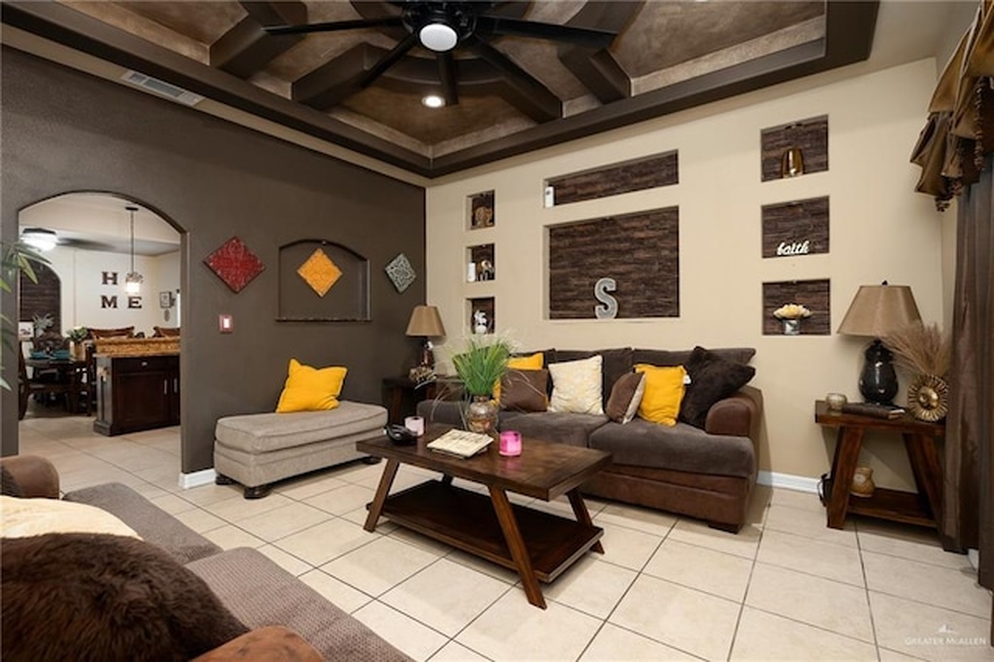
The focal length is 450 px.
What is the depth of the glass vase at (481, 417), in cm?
264.6
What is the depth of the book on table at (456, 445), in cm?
242.8
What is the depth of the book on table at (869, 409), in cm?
266.0
